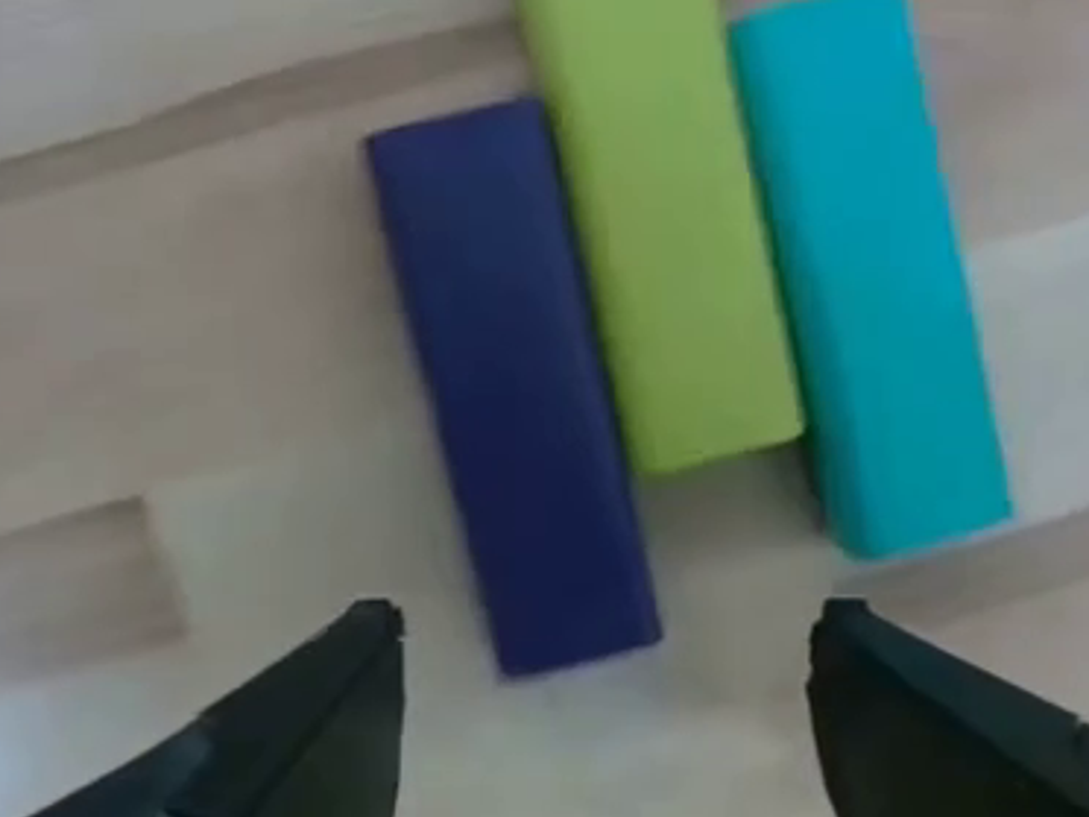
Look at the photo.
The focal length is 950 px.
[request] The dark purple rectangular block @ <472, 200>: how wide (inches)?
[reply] Maybe 0.9 inches.
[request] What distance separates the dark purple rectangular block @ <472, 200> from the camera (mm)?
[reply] 123 millimetres, roughly.
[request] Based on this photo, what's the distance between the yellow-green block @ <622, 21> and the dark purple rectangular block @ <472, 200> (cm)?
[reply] They're about 3.0 centimetres apart.
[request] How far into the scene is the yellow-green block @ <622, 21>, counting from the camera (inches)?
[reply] About 4.8 inches from the camera.
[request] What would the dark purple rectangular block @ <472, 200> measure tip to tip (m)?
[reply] Approximately 0.074 metres.
